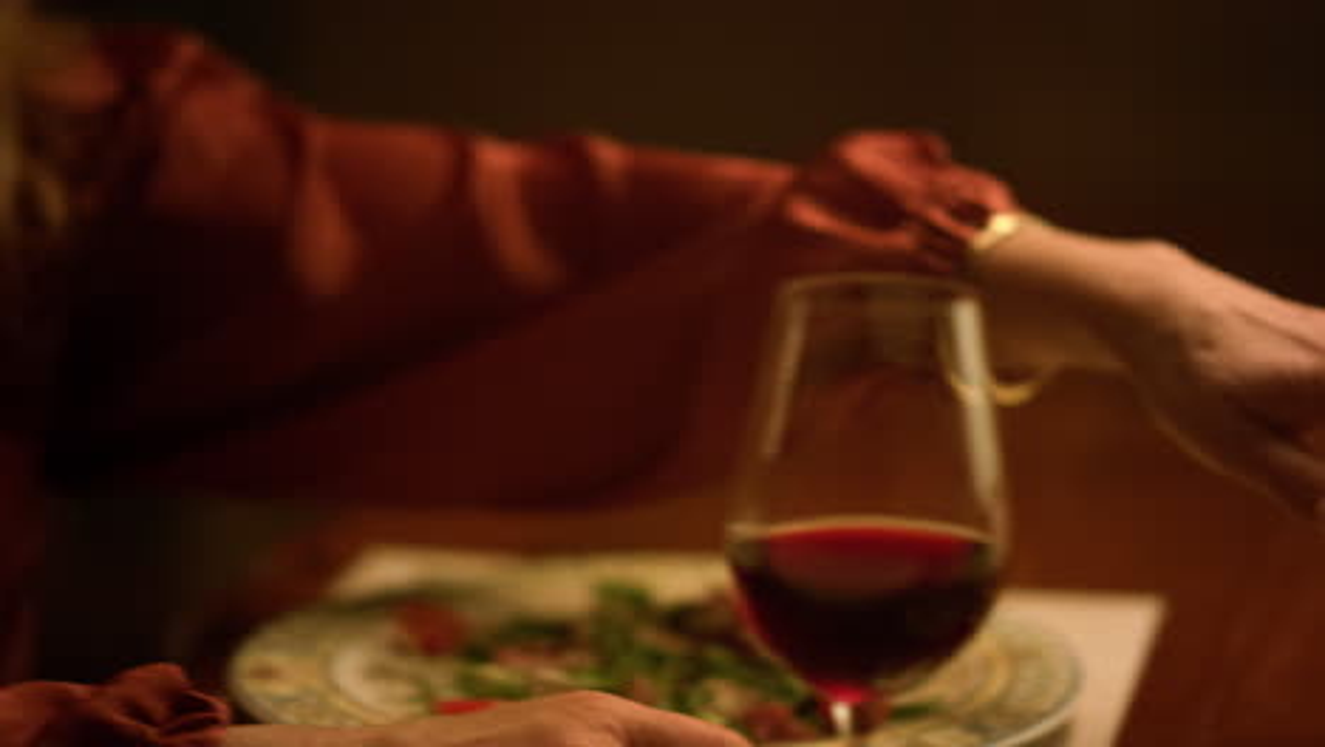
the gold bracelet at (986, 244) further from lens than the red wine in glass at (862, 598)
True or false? True
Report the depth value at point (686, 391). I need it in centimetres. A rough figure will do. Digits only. 105
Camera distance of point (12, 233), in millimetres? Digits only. 1013
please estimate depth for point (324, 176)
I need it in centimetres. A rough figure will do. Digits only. 108
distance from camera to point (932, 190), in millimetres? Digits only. 942
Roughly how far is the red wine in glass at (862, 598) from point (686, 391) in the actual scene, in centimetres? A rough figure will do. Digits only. 34
